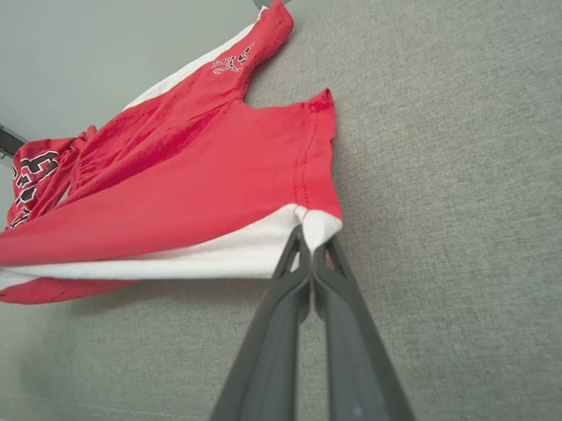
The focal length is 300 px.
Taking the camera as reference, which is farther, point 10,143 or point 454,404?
point 10,143

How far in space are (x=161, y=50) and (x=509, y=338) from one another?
2.965ft

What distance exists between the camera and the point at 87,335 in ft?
0.866

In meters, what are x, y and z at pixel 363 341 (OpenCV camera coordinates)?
(0.017, 0.027, 0.060)

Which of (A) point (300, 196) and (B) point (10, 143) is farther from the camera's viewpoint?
(B) point (10, 143)

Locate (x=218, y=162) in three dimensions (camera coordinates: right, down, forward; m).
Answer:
(-0.043, -0.033, 0.212)

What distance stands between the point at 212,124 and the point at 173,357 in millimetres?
176

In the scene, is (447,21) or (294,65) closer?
(447,21)

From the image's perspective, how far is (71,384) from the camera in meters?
0.258

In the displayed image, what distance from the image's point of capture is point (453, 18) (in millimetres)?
181

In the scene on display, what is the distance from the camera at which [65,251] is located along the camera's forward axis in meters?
0.204

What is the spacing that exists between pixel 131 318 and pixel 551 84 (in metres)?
0.297

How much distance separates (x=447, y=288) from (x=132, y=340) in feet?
0.709

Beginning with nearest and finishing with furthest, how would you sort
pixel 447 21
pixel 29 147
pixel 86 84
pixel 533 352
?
pixel 533 352, pixel 447 21, pixel 29 147, pixel 86 84

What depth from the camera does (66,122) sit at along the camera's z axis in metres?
1.008

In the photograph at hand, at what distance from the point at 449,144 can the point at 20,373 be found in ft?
1.447

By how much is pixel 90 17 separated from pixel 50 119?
1.421ft

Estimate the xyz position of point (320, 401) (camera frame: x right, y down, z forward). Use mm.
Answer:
(18, 88, 138)

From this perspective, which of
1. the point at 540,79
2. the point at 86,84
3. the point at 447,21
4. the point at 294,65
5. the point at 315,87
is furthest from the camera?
the point at 86,84

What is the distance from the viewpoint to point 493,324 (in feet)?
0.358

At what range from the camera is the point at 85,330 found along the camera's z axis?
0.268 metres

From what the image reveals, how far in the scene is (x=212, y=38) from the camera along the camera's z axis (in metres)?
0.741

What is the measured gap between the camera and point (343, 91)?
0.204 metres
